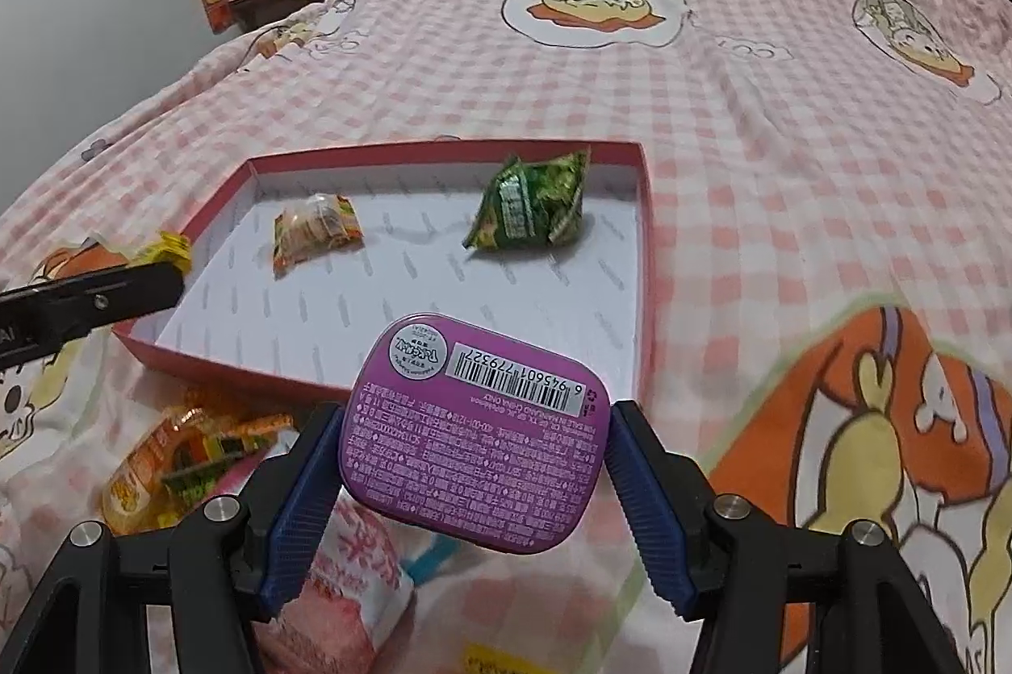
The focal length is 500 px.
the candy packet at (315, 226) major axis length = 2.1 inches.
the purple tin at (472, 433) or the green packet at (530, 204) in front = The purple tin.
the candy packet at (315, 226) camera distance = 10.9 inches.
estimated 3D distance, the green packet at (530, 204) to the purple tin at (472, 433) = 6.4 inches.
